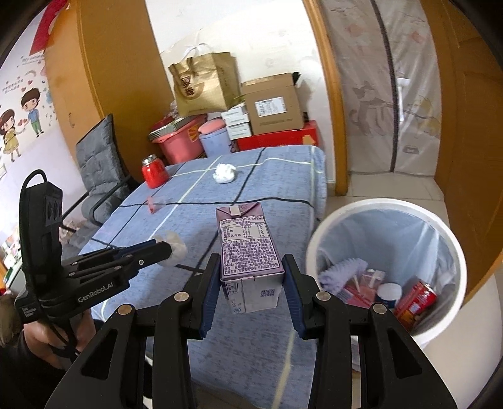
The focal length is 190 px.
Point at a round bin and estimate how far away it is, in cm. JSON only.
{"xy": [402, 240], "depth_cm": 25.6}
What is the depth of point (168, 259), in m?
0.188
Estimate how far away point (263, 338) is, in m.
0.170
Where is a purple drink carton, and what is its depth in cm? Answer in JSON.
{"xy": [252, 273], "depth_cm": 10.4}
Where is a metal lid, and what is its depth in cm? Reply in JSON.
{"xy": [149, 159], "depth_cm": 56.9}
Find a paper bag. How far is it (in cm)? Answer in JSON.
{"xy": [207, 86], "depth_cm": 74.5}
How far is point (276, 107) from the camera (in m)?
0.770
